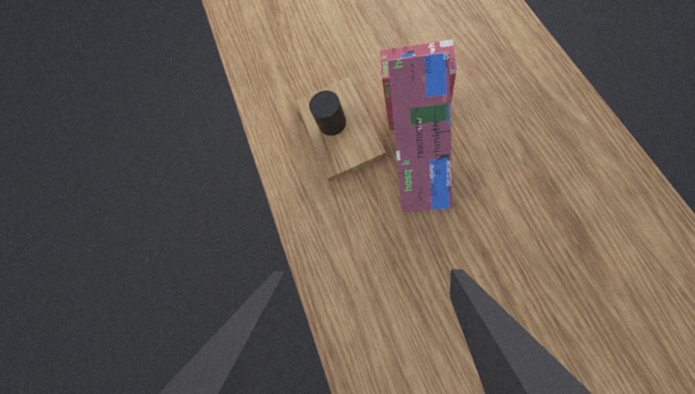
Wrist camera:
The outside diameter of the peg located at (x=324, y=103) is 4.6 cm.
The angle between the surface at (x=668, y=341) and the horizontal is 0 degrees.
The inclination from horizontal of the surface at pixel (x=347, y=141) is 0 degrees.
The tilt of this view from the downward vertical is 21 degrees.
